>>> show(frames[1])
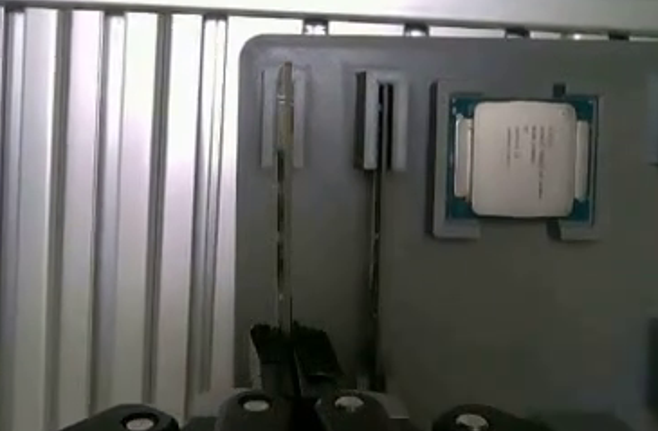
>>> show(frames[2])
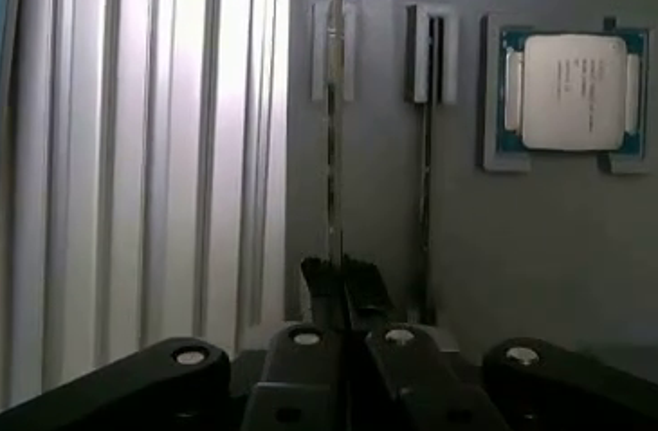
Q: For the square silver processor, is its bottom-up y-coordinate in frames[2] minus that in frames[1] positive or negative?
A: positive
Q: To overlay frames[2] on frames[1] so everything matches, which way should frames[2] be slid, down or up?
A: down
